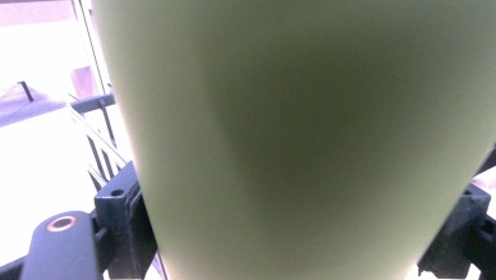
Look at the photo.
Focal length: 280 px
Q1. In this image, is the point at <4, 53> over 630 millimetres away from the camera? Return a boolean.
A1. true

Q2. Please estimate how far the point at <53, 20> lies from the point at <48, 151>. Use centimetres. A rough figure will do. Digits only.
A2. 134

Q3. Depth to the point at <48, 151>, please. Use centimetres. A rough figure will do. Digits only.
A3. 31

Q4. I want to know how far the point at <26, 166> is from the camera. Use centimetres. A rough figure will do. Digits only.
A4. 28

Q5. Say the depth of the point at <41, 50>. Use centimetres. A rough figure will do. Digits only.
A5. 132

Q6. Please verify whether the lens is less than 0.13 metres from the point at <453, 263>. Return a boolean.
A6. true

